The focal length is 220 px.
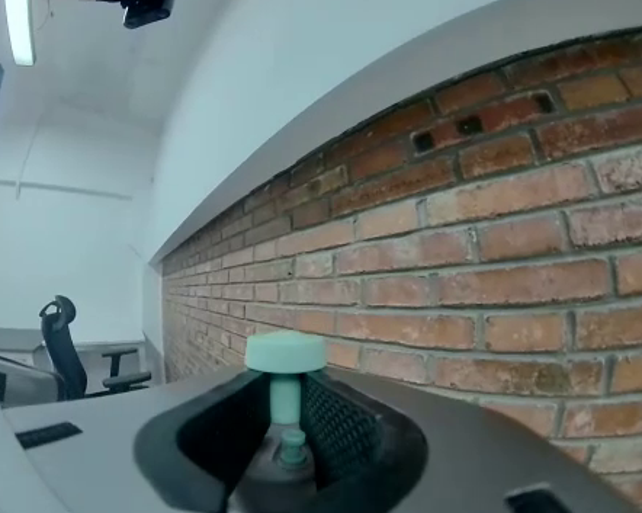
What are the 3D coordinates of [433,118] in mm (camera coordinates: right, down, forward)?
(186, -220, 309)

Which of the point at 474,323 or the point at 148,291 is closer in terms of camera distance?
the point at 474,323

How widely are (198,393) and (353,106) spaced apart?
0.388m

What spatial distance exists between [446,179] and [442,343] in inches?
9.24

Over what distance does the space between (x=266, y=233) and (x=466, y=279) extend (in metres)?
0.486

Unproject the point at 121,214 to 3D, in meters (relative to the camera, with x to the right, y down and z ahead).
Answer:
(-1.965, -0.439, 1.630)

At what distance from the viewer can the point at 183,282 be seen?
1.190 meters

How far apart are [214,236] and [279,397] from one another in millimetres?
902

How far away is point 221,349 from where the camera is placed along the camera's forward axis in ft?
2.466

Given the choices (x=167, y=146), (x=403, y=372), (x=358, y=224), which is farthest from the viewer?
(x=167, y=146)

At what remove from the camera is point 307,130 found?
1.164ft

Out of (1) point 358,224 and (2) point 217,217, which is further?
(2) point 217,217

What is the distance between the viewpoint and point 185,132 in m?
0.960

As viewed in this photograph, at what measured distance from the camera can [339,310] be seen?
0.413 m

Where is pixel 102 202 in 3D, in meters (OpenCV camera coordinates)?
(-2.110, -0.551, 1.489)

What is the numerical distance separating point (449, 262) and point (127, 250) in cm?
244.6

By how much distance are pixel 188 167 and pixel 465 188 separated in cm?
94.9

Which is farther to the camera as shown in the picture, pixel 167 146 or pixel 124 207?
pixel 124 207

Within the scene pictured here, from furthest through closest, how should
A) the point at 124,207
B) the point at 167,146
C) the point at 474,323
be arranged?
the point at 124,207, the point at 167,146, the point at 474,323

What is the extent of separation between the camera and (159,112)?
72.25 inches

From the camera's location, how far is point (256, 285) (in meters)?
0.615

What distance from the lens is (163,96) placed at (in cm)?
164.3

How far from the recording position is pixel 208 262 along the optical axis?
2.956 ft
